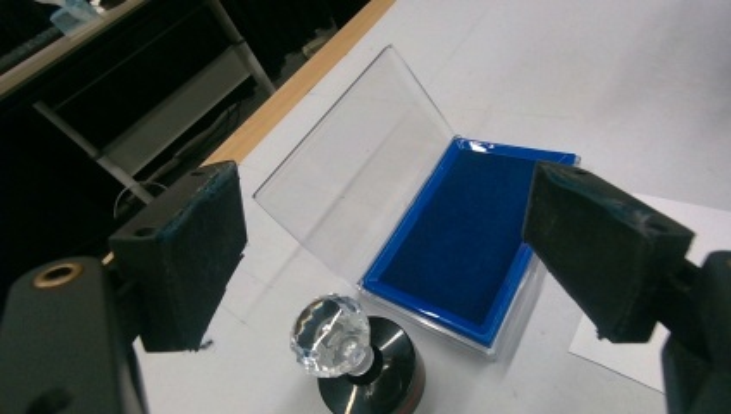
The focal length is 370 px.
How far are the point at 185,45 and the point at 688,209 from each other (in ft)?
5.805

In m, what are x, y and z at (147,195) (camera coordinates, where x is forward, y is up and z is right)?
(1.553, 0.045, -0.906)

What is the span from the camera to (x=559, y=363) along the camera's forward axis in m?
0.176

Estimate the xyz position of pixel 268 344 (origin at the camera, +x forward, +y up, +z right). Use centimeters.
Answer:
(24.2, -9.0, -6.2)

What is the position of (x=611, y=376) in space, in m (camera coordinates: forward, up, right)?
(0.165, -0.076, 0.110)

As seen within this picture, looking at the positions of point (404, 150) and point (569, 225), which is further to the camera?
point (404, 150)

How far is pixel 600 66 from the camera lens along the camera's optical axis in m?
0.293

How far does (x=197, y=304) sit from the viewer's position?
7.8cm

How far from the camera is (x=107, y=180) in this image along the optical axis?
1.430 metres

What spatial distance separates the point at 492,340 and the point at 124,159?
1650mm

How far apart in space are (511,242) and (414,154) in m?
0.096

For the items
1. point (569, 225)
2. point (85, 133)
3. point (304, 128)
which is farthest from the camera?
point (85, 133)

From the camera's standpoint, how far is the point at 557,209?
0.090 m

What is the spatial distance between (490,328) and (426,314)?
33 millimetres

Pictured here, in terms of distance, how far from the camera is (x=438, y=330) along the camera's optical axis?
8.15 inches

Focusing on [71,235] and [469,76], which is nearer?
[469,76]

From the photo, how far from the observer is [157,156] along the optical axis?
1.647 metres

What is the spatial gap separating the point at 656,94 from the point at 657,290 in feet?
0.840

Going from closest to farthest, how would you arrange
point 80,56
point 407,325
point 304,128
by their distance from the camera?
point 407,325, point 304,128, point 80,56

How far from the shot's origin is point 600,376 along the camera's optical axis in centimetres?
16.7

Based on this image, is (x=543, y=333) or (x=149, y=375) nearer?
(x=543, y=333)

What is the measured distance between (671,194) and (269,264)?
26.3cm

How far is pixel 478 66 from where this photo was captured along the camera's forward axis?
1.154 feet
